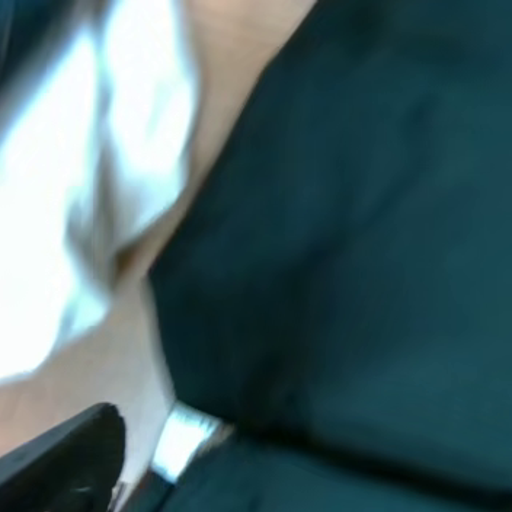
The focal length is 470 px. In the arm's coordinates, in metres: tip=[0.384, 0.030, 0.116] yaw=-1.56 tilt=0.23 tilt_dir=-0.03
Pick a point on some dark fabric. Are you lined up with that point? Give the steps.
Dark fabric: pixel (479, 249)
Spot straight below the gripper: (323, 277)
Gap right in the picture ≈ 0.069 m
Gap up in the picture ≈ 0.013 m
Picture right, in the arm's axes = (cos(yaw), sin(yaw)) = (cos(-1.56), sin(-1.56)) = (0.011, -1.000)
Picture up, in the arm's axes = (-sin(yaw), cos(yaw)) = (1.000, 0.011)
Move = gap right × picture right + gap up × picture up = 0.069 × (0.011, -1.000) + 0.013 × (1.000, 0.011) = (0.014, -0.069) m
New position = tip + move = (0.384, 0.030) + (0.014, -0.069) = (0.398, -0.039) m
Distance to move = √(0.014² + (-0.069)²) = 0.070 m
Lined up (within 0.02 m)? 0.070 ≥ 0.02, so no
